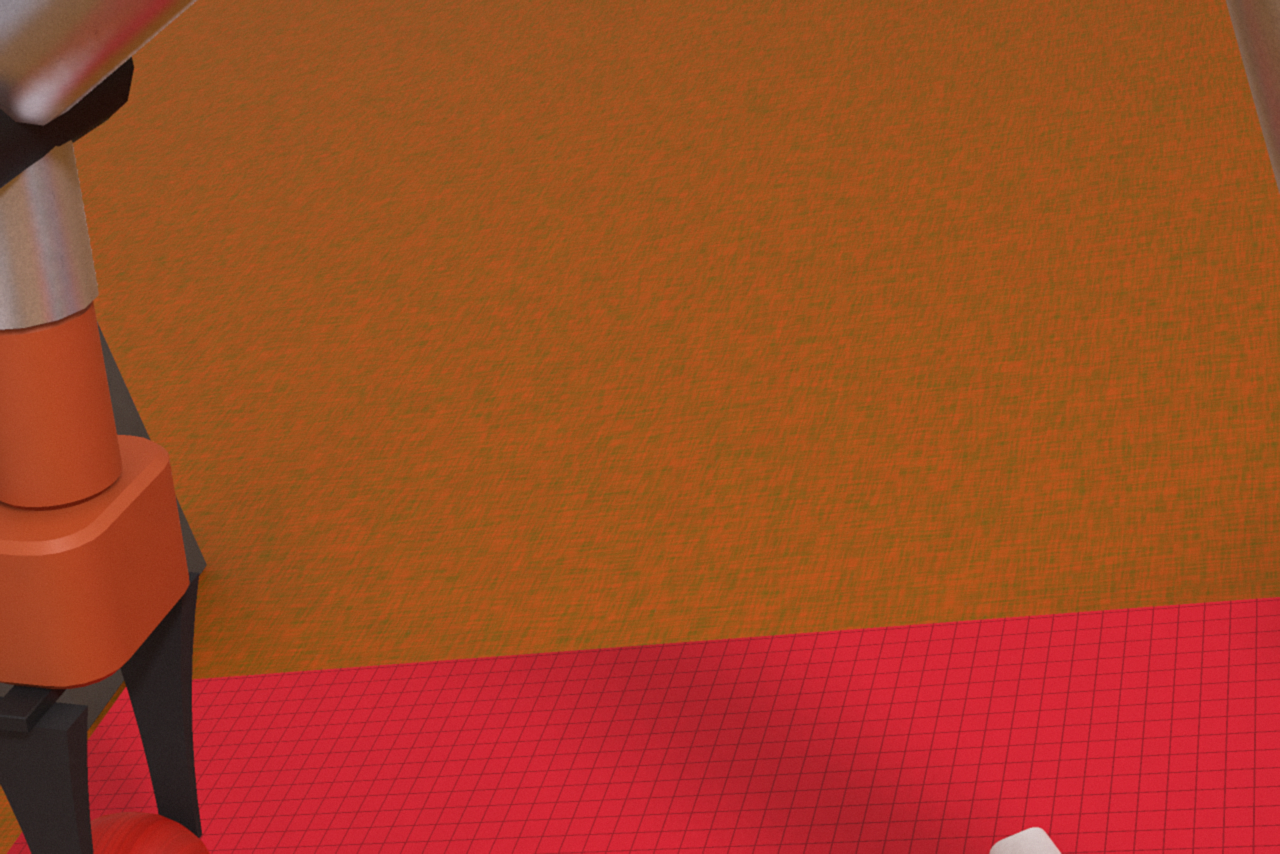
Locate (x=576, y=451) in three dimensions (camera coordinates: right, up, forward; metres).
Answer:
(-0.084, -0.033, 2.786)

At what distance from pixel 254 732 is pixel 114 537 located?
1.294ft

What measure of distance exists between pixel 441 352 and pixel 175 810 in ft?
7.979

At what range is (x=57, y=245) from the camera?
618mm

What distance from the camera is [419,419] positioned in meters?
3.002

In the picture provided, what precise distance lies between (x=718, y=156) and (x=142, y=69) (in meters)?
2.093

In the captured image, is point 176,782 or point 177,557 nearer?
point 177,557

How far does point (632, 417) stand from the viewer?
282.6 centimetres

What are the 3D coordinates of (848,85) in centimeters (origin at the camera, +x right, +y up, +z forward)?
(36.6, 59.9, 367.9)

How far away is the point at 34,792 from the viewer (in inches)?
26.30

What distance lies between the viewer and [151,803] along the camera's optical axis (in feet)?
3.279

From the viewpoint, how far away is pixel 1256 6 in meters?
0.347

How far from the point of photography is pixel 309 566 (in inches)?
106.99

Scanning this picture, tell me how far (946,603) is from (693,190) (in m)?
1.360

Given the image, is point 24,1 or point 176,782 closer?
point 24,1

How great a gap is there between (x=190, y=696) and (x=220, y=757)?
0.915 feet

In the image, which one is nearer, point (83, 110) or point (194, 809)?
point (83, 110)

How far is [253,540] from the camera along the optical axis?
111.14 inches

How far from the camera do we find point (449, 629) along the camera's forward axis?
2.489m

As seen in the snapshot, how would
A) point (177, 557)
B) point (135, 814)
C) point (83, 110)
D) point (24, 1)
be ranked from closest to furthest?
point (24, 1)
point (83, 110)
point (177, 557)
point (135, 814)

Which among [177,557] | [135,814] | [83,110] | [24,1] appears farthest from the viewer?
[135,814]

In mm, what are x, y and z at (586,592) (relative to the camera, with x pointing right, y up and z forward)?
(-63, -195, 2475)

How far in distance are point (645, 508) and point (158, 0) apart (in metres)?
2.099
